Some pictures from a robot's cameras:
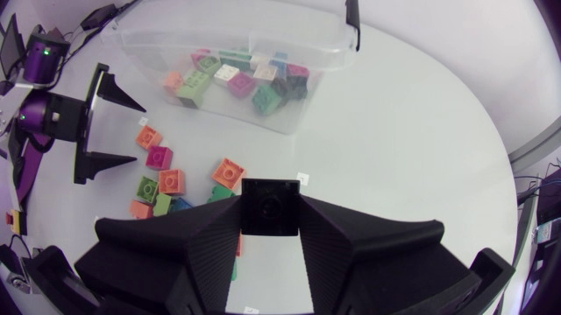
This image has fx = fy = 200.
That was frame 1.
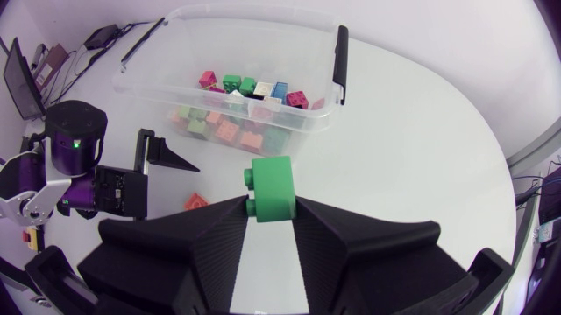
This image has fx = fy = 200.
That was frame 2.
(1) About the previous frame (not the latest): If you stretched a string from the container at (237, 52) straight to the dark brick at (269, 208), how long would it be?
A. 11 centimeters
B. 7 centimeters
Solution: A.
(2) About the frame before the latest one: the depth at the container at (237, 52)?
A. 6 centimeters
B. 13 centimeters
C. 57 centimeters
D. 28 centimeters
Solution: B.
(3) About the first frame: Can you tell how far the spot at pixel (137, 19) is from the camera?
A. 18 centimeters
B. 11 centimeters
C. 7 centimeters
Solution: A.
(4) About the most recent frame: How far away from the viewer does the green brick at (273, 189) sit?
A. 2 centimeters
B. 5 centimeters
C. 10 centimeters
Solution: C.
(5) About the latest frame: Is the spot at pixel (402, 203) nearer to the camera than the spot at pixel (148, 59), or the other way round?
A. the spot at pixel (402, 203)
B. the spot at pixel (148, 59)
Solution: B.
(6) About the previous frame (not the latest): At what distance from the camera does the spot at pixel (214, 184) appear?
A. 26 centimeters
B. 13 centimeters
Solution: A.
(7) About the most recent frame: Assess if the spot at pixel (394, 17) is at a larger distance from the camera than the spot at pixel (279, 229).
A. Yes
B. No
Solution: A.
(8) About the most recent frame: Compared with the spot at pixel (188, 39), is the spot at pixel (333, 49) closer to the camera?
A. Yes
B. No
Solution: A.
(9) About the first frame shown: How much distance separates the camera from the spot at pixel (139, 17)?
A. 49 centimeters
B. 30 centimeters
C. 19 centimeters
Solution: C.
